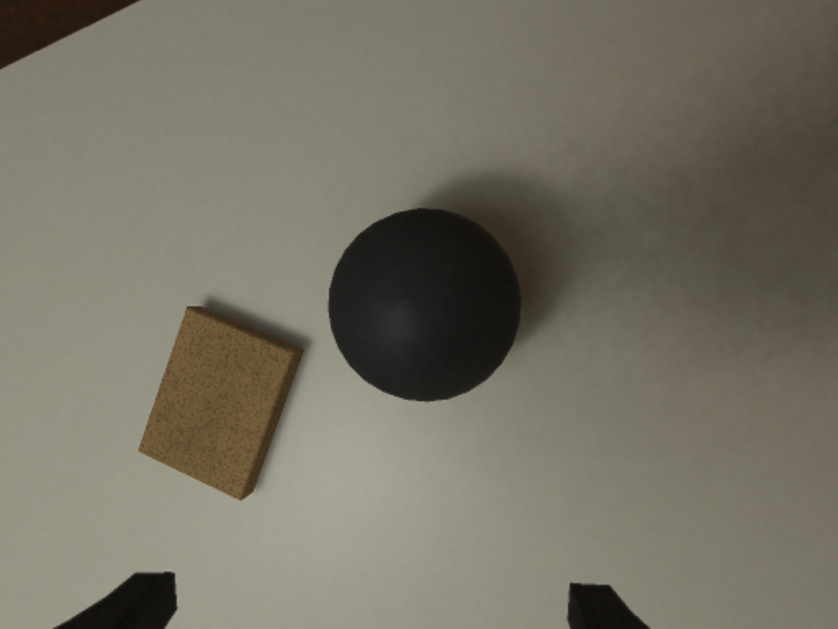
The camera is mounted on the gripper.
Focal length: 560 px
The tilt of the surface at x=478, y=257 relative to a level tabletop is 50°.
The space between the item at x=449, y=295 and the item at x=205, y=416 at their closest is 3 centimeters.
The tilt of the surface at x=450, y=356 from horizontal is 37°.
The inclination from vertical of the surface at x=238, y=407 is 90°.
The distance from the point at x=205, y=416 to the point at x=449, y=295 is 13 centimeters.
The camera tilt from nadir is 11°.
